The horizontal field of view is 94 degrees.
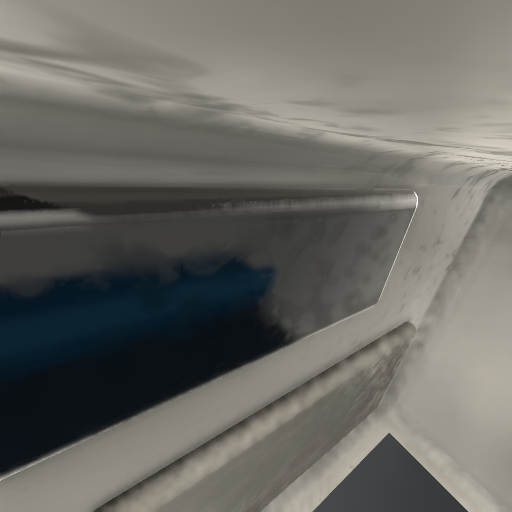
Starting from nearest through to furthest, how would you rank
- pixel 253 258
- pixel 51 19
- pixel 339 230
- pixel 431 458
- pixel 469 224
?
pixel 51 19 < pixel 253 258 < pixel 339 230 < pixel 469 224 < pixel 431 458

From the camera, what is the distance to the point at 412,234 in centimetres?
33.9

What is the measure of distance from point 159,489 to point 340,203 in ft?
1.034

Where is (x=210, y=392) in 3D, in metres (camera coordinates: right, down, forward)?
(-0.045, 0.134, 0.232)

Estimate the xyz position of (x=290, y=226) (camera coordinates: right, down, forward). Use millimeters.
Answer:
(26, -22, 176)

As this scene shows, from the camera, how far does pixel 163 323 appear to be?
0.150m

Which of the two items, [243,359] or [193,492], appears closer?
[243,359]

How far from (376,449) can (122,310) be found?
0.795 metres

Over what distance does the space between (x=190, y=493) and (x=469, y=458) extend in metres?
0.706

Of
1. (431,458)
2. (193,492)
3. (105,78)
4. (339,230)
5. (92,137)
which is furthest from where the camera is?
(431,458)

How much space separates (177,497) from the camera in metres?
0.233

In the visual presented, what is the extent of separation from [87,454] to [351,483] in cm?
64.2

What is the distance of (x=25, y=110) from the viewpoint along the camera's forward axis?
80mm

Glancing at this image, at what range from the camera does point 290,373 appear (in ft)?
1.018

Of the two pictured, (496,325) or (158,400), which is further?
(496,325)

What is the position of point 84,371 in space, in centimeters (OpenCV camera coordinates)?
(-9.7, 6.5, 13.4)

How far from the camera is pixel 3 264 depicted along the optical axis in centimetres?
9.5

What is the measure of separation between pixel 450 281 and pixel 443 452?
45.8 cm

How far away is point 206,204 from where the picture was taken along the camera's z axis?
136mm

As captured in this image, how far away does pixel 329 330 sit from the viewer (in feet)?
1.053

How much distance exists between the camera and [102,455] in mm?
188

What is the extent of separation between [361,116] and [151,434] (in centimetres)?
27.3

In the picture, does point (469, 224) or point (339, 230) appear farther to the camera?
point (469, 224)
